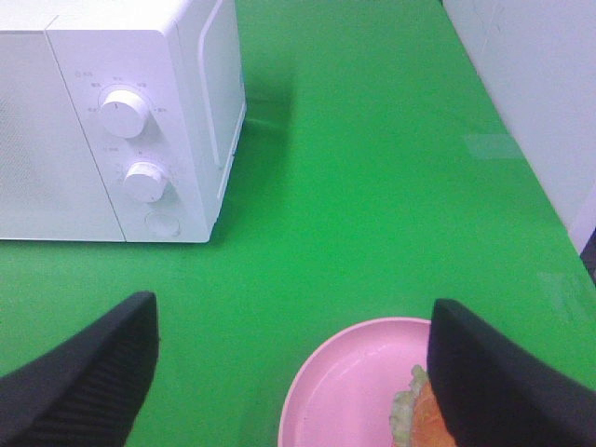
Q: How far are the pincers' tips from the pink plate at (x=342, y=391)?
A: Distance is 12 in.
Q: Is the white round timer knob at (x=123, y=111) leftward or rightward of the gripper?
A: Confirmed: left.
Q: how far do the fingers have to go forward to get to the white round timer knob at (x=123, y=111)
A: Something like 11 in.
